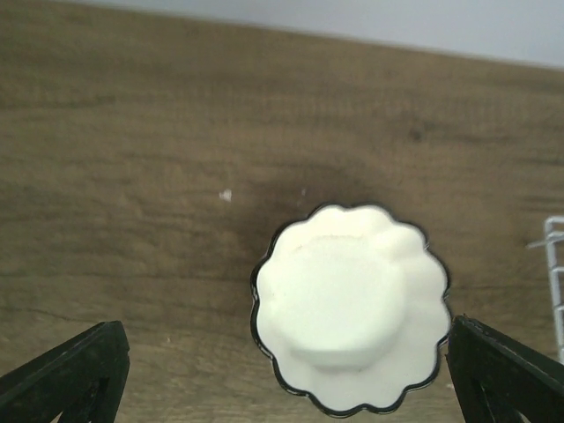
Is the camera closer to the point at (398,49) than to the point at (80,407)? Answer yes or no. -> No.
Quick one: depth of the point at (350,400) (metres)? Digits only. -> 0.224
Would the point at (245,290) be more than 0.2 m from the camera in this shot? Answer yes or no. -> Yes.
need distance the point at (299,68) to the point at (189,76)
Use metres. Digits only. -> 0.097
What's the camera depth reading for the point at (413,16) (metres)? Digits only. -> 0.298
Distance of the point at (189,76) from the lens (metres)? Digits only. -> 0.297
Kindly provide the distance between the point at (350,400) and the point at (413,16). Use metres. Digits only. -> 0.311
